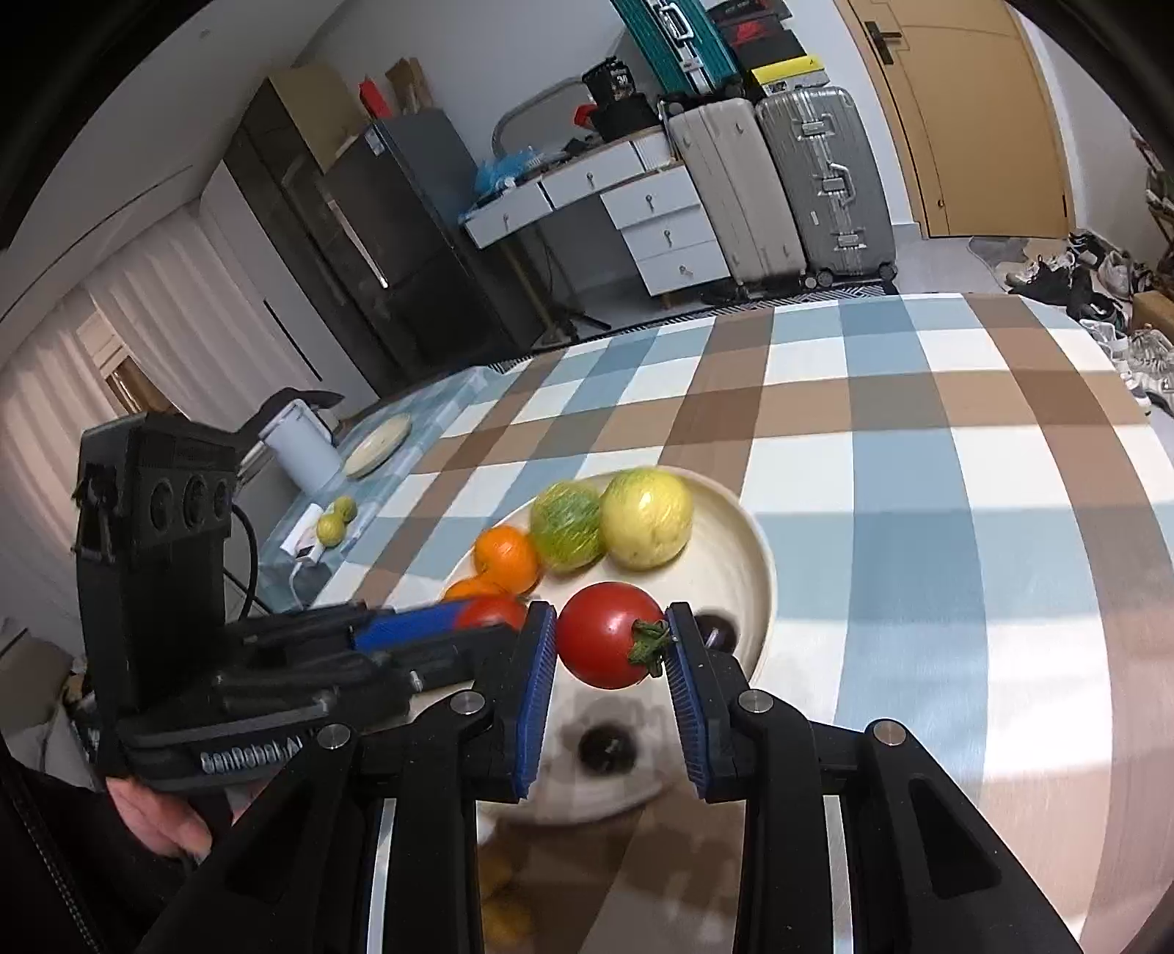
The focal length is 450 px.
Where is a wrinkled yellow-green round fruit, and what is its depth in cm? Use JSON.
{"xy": [646, 508], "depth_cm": 21.9}
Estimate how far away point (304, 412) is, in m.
1.009
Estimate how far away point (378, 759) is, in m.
0.065
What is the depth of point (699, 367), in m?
0.387
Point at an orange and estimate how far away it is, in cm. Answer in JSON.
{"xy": [503, 551], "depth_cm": 25.4}
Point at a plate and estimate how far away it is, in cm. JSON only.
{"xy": [389, 435], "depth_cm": 95.6}
